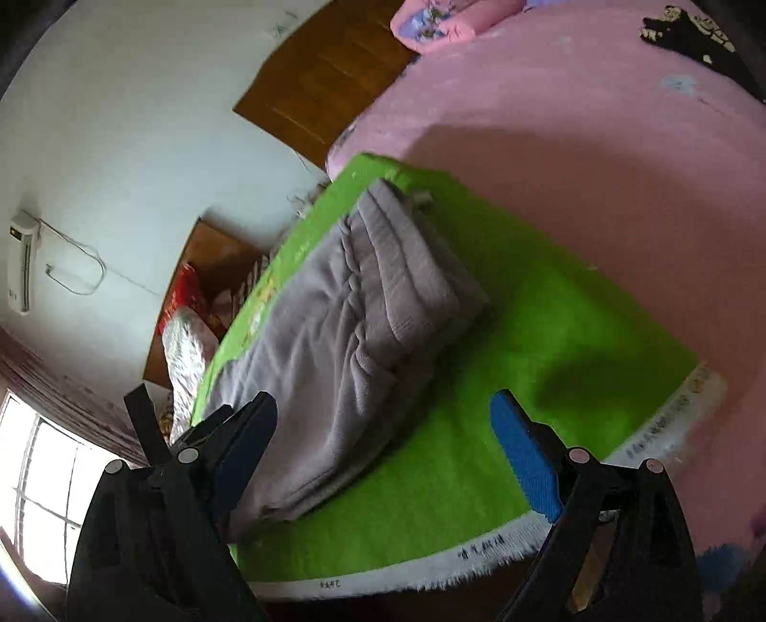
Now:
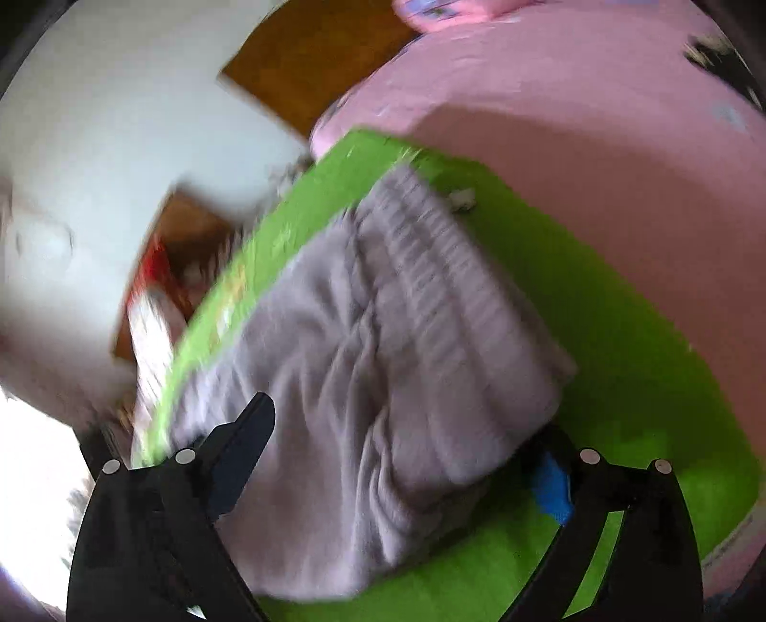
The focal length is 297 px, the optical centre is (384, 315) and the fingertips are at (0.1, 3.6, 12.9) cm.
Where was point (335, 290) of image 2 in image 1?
[333, 267]
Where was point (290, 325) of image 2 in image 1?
[304, 299]
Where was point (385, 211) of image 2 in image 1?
[367, 212]
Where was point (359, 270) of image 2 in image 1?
[349, 252]
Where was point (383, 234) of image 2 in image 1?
[366, 227]
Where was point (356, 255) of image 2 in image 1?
[348, 243]
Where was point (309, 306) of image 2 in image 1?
[316, 282]
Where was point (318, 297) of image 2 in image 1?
[322, 274]
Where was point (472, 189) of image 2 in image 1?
[429, 190]
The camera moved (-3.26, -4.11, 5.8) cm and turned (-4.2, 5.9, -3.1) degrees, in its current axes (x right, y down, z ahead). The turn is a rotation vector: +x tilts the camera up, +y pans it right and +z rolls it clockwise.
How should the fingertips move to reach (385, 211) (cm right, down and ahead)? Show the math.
Same point in image 1: (367, 212)
Lens distortion: small
With the camera's turn undone = (367, 212) rotated by (4.2, -5.9, 3.1) degrees = (342, 184)
Shift in x = 342 - 385 = -43 px
Pixels from centre = 342 - 384 = -42 px
Depth = (focal length * move right - pixels from centre * move ahead) / shift = (297 * (-3.26) - (-42) * 5.8) / (-43) = (-968.22 - (-243.6)) / (-43) = -724.62 / (-43) = 16.9 cm
Right of the camera ~ 0.0 cm
Down from the camera ~ -6.2 cm
Offset = (right, down, depth) - fingertips = (0.0, -6.2, 16.9) - (0.1, 3.6, 12.9) = (-0.1, -9.8, 4.0) cm
Would closing now pinch that exact spot? no
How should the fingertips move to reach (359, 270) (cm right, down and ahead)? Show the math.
Same point in image 1: (349, 252)
Lens distortion: small
With the camera's turn undone = (349, 252) rotated by (4.2, -5.9, 3.1) degrees = (321, 225)
Shift in y = 225 - 270 = -45 px
Pixels from centre = 225 - 315 = -90 px
Depth = (focal length * move down - pixels from centre * move ahead) / shift = (297 * (-4.11) - (-90) * 5.8) / (-45) = (-1220.67 - (-522)) / (-45) = -698.67 / (-45) = 15.5 cm
Right of the camera = (x - centre x) * depth / focal length = (359 - 384) * 15.5 / 297 = -1.3 cm
Down from the camera = (y - centre y) * depth / focal length = (270 - 315) * 15.5 / 297 = -2.3 cm
Offset = (right, down, depth) - fingertips = (-1.3, -2.3, 15.5) - (0.1, 3.6, 12.9) = (-1.4, -5.9, 2.6) cm
Would closing now pinch that exact spot? no
